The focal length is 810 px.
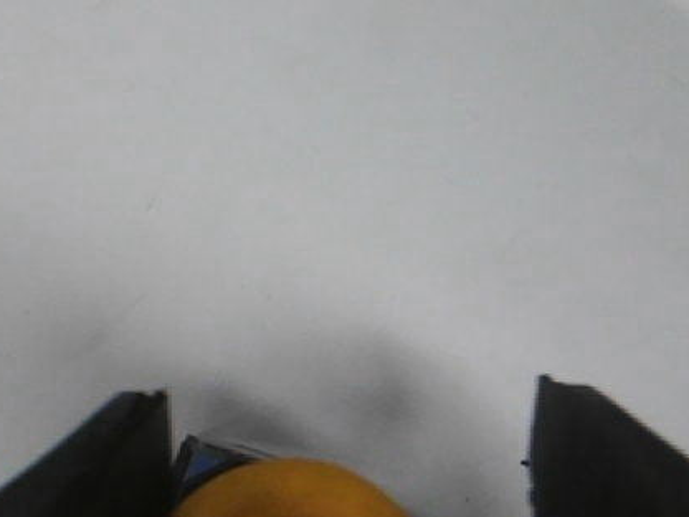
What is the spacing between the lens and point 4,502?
0.085 m

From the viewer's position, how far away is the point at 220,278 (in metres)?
0.180

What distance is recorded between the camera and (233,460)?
0.125 m

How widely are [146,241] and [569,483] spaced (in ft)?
0.358

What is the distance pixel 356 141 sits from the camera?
191 millimetres

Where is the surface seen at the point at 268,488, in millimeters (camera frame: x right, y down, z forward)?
(-9, 29, 101)

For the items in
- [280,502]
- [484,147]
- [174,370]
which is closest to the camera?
[280,502]

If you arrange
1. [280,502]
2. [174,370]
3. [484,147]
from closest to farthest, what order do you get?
[280,502], [174,370], [484,147]

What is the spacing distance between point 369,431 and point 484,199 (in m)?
0.062

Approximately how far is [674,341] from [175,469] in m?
0.128

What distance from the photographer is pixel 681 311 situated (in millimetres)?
198

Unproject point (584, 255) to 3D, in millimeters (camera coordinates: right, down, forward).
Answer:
(58, -1, 196)

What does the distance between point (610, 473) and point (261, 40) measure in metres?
0.133

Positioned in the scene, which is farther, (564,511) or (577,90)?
(577,90)

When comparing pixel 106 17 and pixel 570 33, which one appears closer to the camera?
pixel 106 17

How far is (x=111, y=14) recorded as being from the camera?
0.186 meters

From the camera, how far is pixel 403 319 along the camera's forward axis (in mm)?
186

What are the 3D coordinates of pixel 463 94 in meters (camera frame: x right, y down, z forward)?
(0.029, -0.040, 0.198)

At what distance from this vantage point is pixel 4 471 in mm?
166

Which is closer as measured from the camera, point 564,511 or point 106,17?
point 564,511

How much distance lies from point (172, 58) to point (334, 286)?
0.064 meters

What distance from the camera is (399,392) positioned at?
0.183 metres

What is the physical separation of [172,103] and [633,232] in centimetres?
11.5
